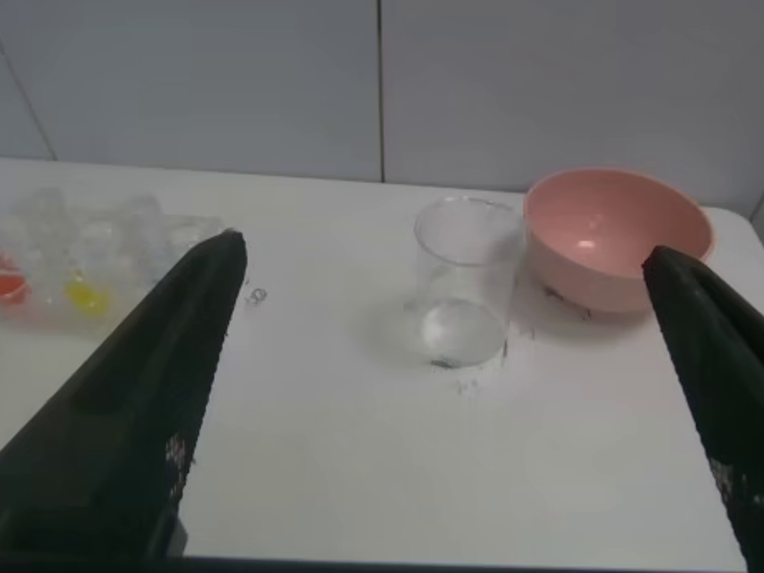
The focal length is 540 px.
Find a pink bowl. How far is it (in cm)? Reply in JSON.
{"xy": [605, 213], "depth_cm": 49.9}
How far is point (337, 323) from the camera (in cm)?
44.8
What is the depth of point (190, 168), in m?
0.625
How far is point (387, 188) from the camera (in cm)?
59.4
